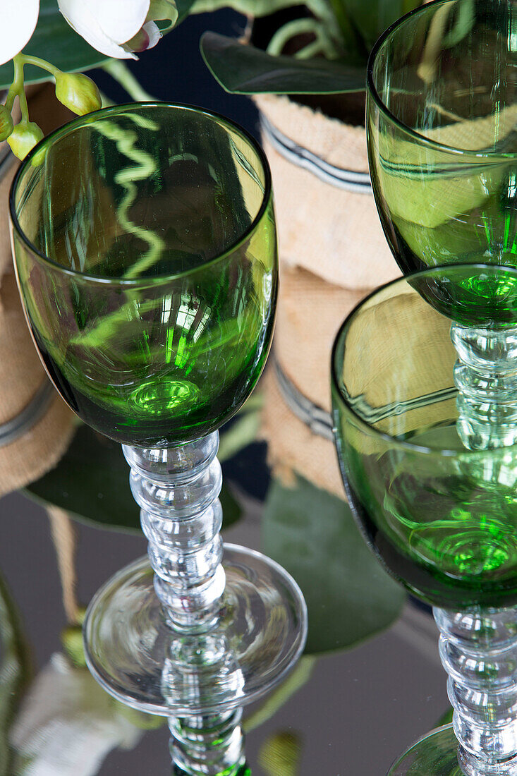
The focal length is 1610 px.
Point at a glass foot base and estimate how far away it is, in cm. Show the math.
Location: (195, 658)
Edges: (87, 658), (306, 622)
Size in pixels = sqrt((306 - 87)^2 + (658 - 622)^2) = 222 px
Physical size ≈ 7.5 cm
Distance = focal length * physical size / size in pixels = 1610 * 7.5 / 222 = 54.4 cm
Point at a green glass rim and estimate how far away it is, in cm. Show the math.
Location: (123, 109)
Edges: (9, 204), (270, 177)
Size in pixels = sqrt((270 - 9)^2 + (204 - 177)^2) = 262 px
Physical size ≈ 7.6 cm
Distance = focal length * physical size / size in pixels = 1610 * 7.6 / 262 = 46.7 cm
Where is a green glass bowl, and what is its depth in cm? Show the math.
Location: (147, 269)
Edges: (136, 103), (163, 445)
Size in pixels = sqrt((163 - 136)^2 + (445 - 103)^2) = 343 px
Physical size ≈ 10.2 cm
Distance = focal length * physical size / size in pixels = 1610 * 10.2 / 343 = 47.9 cm
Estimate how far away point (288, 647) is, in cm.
53.6
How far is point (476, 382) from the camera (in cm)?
50.3
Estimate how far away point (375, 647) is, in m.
0.525
